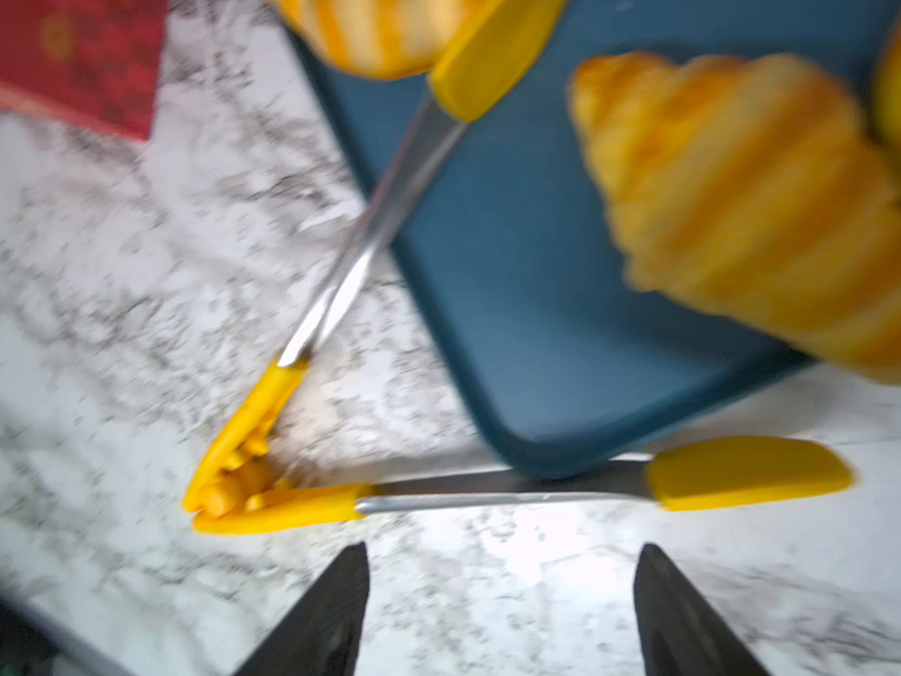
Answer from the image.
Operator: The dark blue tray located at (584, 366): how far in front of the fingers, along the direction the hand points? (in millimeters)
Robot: Around 99 mm to go.
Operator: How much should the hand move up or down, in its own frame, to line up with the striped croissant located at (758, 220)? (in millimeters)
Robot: A correction of 62 mm up.
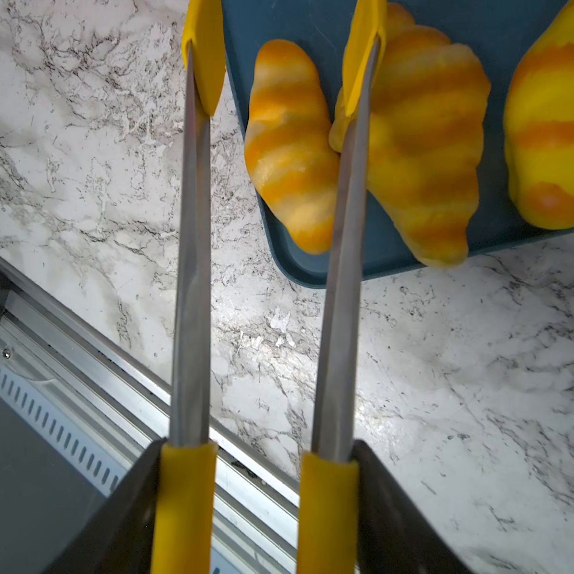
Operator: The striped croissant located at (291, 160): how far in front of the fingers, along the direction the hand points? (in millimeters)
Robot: Around 143 mm to go.
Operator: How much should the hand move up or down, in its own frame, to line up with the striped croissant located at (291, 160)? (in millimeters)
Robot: A correction of 61 mm up.
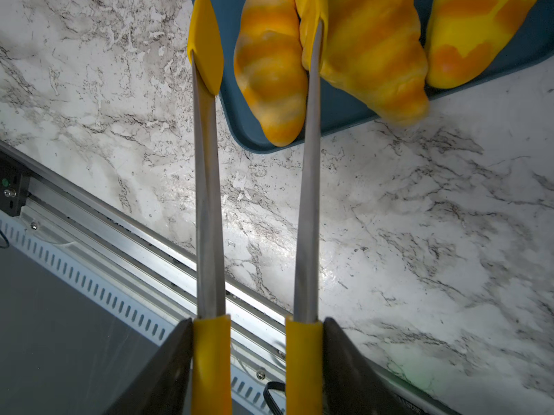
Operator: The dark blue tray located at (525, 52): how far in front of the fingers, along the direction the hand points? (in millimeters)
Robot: Around 146 mm to go.
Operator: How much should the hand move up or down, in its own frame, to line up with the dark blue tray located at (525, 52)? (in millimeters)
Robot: A correction of 103 mm up.
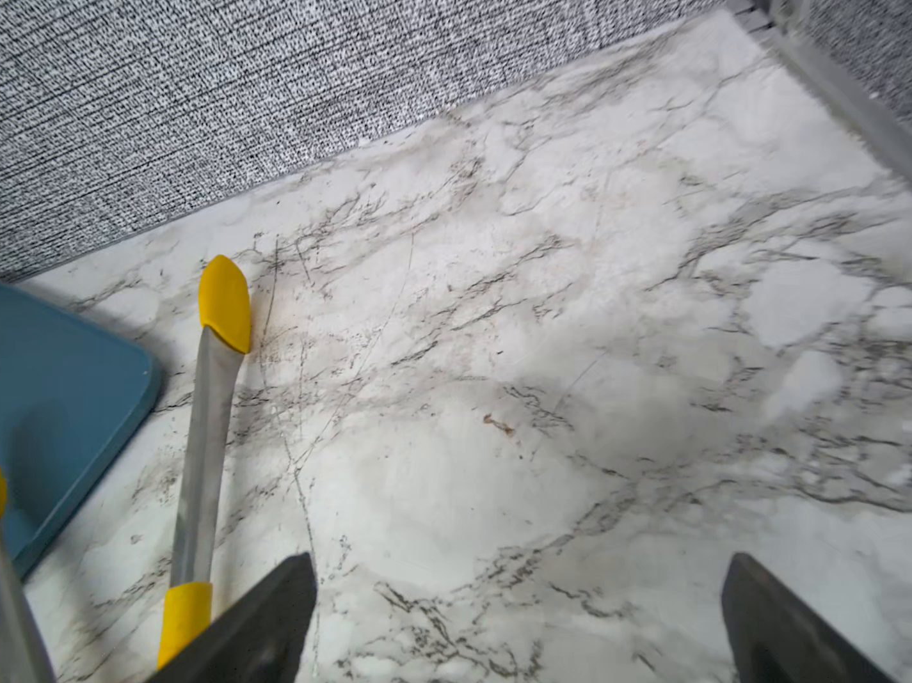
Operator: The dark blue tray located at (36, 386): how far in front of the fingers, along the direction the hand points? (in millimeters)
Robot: Around 210 mm to go.
